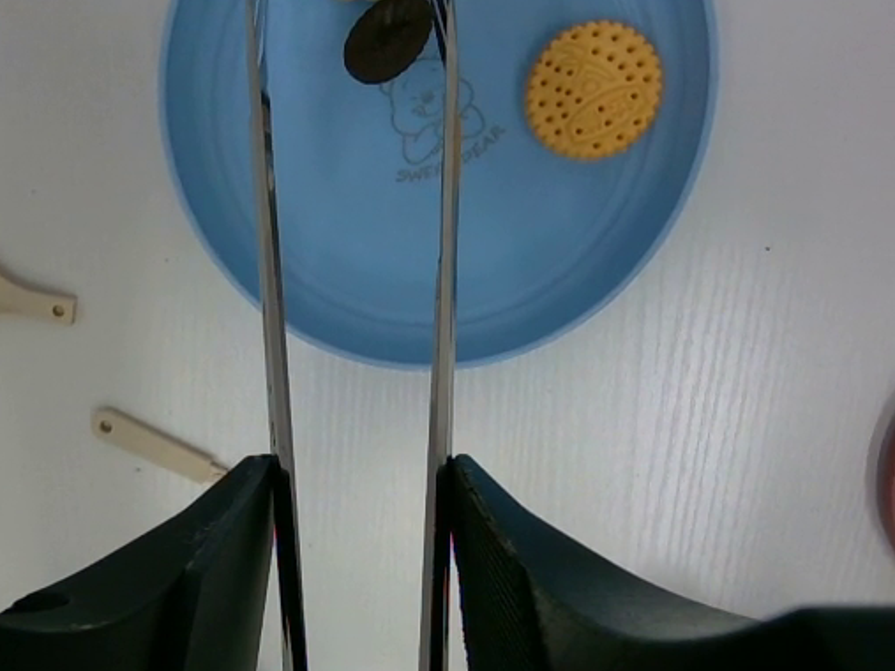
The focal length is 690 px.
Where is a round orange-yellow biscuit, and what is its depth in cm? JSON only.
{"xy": [594, 92], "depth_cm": 24.9}
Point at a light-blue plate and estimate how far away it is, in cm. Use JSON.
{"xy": [558, 232], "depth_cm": 27.1}
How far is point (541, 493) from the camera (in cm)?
30.5
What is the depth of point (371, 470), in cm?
31.2
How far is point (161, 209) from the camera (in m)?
0.294
